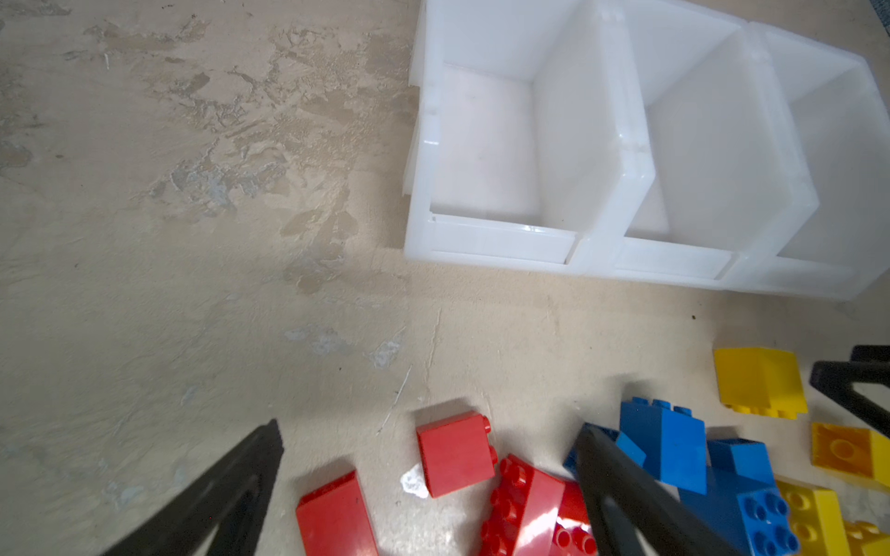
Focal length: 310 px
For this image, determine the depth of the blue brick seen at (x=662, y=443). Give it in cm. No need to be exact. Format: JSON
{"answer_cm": 19}
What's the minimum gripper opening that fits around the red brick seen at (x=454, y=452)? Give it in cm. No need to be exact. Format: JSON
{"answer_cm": 4}
